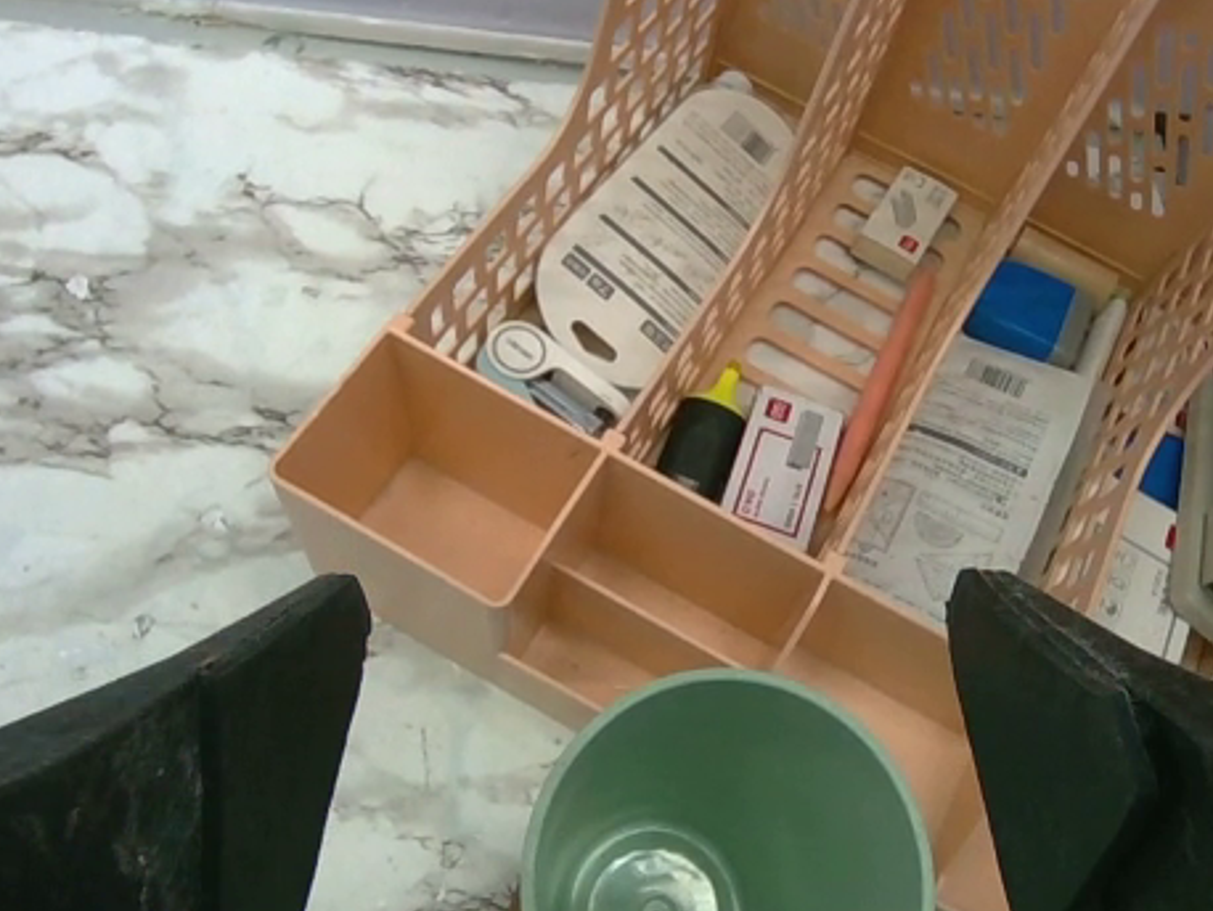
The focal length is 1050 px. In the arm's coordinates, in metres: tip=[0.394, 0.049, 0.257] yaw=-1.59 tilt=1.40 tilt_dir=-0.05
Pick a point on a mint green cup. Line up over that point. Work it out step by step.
Mint green cup: at (732, 869)
Going straight down, the gripper lands at: (603, 762)
Error right in the image ≈ 0.049 m
Error up in the image ≈ -0.007 m
Image right, in the arm's axes = (cos(yaw), sin(yaw)) = (cos(-1.59), sin(-1.59)) = (-0.019, -1.000)
Image up, in the arm's axes = (-sin(yaw), cos(yaw)) = (1.000, -0.019)
Move = error right × image right + error up × image up = 0.049 × (-0.019, -1.000) + (-0.007) × (1.000, -0.019) = (-0.008, -0.049) m
Target = tip + move = (0.394, 0.049) + (-0.008, -0.049) = (0.386, 0.000) m
Distance to move = √((-0.008)² + (-0.049)²) = 0.050 m
Lined up already (within 0.02 m)? 0.050 ≥ 0.02, so no
